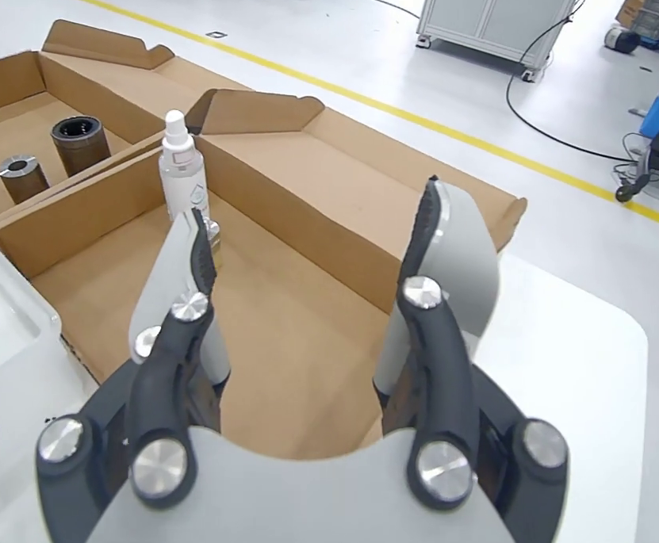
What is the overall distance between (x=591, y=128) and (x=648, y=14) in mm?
2785

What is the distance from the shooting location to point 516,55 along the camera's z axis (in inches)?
92.30

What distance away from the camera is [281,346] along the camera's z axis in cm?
34.3

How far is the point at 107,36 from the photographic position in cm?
56.3

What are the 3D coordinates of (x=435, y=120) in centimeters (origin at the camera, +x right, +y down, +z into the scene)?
(55.5, -78.9, 190.8)

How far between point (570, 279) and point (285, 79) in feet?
5.613

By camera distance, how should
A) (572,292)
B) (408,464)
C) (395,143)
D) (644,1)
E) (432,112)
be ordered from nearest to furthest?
(408,464) → (572,292) → (395,143) → (432,112) → (644,1)

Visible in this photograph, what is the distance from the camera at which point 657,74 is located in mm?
3026

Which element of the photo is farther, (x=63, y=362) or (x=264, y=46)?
(x=264, y=46)

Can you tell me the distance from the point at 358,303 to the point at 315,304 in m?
0.043

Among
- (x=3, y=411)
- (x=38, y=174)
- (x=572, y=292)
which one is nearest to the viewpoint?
(x=3, y=411)

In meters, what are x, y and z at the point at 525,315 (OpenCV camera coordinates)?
(0.199, 0.045, 0.398)

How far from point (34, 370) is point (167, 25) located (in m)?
2.915

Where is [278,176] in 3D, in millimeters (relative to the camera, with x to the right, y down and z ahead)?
(-55, -98, 383)

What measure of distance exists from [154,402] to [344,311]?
305 millimetres

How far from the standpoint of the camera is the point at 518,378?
35.4 cm

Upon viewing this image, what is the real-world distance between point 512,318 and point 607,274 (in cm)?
120.3

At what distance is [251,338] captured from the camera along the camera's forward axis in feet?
1.129

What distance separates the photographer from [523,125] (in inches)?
79.08

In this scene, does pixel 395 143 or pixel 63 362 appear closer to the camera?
pixel 63 362

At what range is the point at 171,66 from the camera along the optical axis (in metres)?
0.665

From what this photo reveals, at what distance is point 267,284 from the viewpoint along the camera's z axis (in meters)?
0.381
